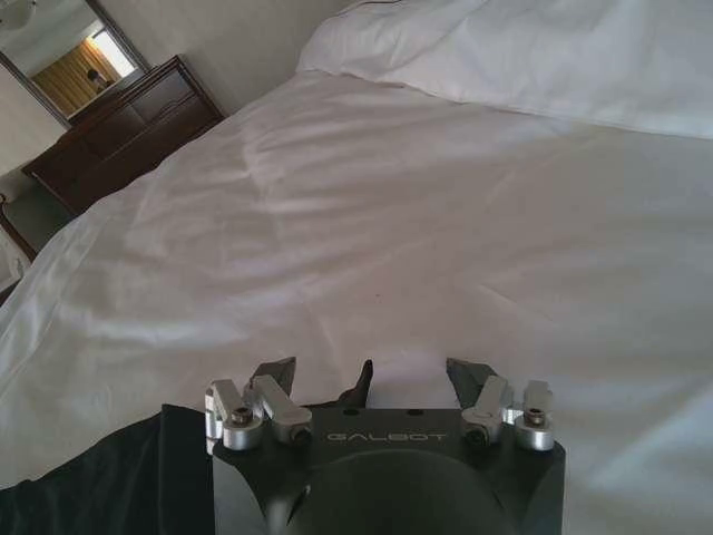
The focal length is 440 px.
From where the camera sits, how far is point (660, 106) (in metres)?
0.27

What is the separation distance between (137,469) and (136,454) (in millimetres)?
17

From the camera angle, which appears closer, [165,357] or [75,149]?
[165,357]

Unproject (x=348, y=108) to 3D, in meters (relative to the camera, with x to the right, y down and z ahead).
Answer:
(-0.005, -0.252, 0.675)

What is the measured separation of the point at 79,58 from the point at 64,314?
288.5cm

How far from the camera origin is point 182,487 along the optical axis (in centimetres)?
26.1

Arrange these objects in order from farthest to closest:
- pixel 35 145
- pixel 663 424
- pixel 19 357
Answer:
pixel 35 145, pixel 19 357, pixel 663 424

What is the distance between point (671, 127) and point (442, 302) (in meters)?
0.18

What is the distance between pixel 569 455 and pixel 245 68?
3381mm

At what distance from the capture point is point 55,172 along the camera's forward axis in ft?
8.68

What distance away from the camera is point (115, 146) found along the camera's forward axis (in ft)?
8.77

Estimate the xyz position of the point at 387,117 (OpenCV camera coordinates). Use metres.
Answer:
(0.047, -0.201, 0.569)

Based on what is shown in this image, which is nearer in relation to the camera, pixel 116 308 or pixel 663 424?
pixel 663 424

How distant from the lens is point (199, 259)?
1.789 feet

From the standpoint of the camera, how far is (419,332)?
26.1 centimetres

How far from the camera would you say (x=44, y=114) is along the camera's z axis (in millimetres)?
2870

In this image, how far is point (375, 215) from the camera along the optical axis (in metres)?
0.40

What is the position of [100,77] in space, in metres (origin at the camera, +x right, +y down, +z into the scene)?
(-1.656, -1.279, 2.855)

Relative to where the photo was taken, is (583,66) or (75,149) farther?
(75,149)

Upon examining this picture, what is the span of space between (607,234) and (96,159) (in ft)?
10.04

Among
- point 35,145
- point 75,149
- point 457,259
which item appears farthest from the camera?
point 35,145

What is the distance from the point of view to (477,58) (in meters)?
0.46

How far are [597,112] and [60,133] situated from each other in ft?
11.44
